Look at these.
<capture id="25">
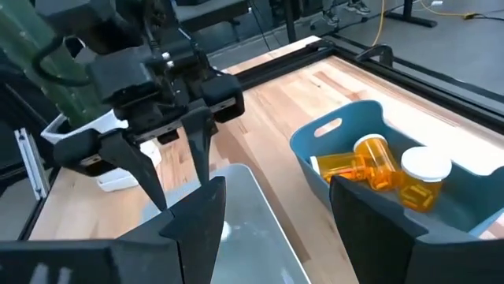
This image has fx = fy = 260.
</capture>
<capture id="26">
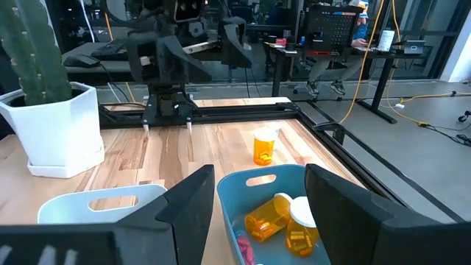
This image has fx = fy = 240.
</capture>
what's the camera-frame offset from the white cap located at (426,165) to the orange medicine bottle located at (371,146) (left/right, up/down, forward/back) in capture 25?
Left by 0.031 meters; up by 0.020 meters; forward by 0.064 meters.
